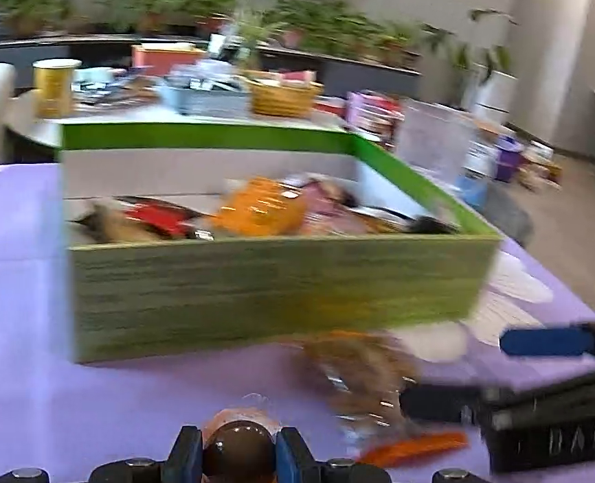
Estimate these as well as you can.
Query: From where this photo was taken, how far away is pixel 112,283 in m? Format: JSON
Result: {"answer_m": 0.224}
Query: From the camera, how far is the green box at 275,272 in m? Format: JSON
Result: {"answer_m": 0.260}
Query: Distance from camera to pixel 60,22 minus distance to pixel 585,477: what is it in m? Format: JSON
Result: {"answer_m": 1.924}
